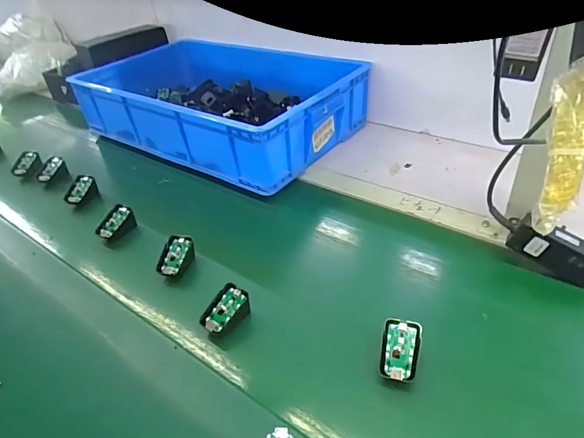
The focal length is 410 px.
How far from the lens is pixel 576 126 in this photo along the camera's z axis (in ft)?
0.563

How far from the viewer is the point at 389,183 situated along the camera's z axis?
2.595ft

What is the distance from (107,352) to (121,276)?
0.548 ft

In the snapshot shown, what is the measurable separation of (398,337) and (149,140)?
73.1cm

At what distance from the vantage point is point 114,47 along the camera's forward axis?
1163 millimetres

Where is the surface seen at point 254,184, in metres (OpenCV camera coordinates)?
(-0.072, -0.066, 0.790)

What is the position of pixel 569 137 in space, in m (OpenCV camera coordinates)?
(0.117, -0.034, 0.174)

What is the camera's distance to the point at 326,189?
31.13 inches

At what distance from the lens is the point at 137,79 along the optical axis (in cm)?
120.2

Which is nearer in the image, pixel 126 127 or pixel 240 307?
pixel 240 307

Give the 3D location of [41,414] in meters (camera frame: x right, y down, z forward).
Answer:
(-0.313, 0.244, 0.516)

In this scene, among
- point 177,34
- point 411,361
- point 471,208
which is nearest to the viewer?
point 411,361

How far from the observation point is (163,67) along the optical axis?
1.255m

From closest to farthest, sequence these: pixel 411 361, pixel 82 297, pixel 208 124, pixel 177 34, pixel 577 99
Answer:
pixel 577 99, pixel 411 361, pixel 82 297, pixel 208 124, pixel 177 34

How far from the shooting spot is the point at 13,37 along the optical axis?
5.596ft

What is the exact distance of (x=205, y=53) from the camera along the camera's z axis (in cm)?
112.9

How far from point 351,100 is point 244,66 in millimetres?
374

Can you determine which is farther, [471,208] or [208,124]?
[208,124]

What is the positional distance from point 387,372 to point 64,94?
1.354 meters

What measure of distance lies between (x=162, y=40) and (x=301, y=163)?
735 mm

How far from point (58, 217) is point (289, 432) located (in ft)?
2.327

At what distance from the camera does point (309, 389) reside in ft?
2.051

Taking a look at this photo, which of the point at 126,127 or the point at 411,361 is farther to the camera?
the point at 126,127
